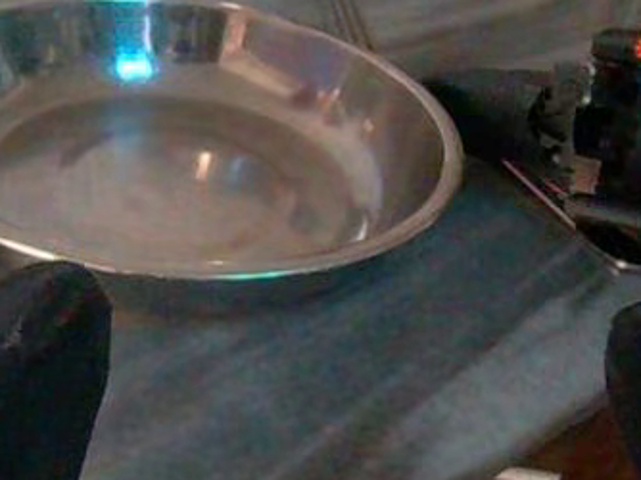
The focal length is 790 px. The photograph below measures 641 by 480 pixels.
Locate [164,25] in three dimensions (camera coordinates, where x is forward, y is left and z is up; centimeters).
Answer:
(26.5, 5.3, 7.2)

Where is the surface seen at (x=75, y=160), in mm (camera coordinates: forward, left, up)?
(223, 70, 23)

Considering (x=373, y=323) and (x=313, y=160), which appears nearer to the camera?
(x=373, y=323)

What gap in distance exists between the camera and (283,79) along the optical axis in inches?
10.44

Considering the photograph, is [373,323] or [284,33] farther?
[284,33]

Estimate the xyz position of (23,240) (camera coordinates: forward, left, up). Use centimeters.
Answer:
(16.3, 6.3, 0.0)

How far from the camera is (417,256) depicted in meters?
0.23

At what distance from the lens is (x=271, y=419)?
6.63 inches

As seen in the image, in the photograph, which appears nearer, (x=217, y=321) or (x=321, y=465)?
(x=321, y=465)

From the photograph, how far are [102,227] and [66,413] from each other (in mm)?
126

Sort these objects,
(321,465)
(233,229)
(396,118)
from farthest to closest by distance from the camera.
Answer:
(396,118) > (233,229) > (321,465)

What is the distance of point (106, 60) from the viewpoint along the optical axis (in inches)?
10.02

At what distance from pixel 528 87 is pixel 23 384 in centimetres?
21.4

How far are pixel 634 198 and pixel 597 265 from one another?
0.02 m

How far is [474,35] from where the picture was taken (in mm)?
400

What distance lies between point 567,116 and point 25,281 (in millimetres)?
188

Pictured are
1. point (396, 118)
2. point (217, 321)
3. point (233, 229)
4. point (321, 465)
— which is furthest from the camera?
point (396, 118)

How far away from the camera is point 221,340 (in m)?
0.18

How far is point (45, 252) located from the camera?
16.0 cm

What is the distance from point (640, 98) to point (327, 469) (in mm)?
138

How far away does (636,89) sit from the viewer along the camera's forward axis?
0.22m

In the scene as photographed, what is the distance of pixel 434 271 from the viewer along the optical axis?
0.731ft

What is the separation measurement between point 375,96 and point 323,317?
9.2 cm
